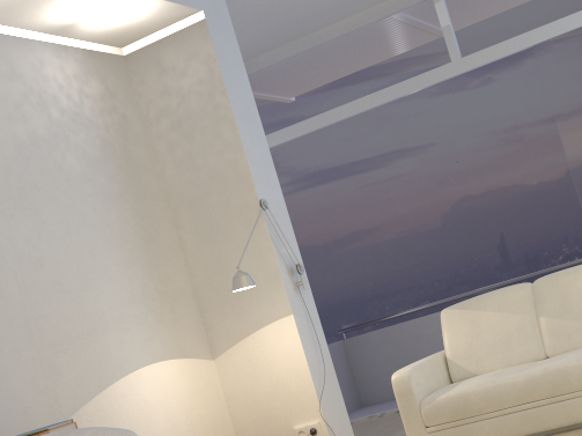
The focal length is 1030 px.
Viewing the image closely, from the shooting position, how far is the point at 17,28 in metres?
6.60

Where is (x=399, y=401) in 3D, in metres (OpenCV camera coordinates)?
(0.64, 1.08, 5.94)

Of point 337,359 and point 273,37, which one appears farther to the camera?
point 337,359

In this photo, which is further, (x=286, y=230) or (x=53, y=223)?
(x=286, y=230)

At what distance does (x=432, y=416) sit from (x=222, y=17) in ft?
10.6

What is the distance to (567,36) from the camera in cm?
854

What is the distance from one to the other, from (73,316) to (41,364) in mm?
432

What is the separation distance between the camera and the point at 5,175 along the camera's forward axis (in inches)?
239

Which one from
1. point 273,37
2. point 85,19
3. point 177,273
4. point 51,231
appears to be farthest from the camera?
point 273,37

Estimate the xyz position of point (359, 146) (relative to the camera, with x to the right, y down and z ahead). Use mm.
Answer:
(927, -965, 13913)

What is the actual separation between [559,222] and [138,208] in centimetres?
865

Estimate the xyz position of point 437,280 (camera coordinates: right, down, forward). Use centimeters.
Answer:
(199, 84, 1378)

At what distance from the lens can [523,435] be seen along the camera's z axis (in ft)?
18.4

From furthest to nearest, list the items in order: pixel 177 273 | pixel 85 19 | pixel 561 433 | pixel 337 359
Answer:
pixel 337 359 → pixel 177 273 → pixel 85 19 → pixel 561 433

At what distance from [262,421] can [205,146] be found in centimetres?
193

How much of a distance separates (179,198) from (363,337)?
158 inches

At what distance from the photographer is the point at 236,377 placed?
7.14 m

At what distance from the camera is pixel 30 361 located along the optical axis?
577 centimetres

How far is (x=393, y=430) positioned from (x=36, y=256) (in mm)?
3337

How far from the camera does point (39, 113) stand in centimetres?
651

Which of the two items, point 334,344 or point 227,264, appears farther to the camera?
point 334,344

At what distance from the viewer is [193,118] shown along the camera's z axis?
23.7 ft

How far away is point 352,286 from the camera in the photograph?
1357 centimetres
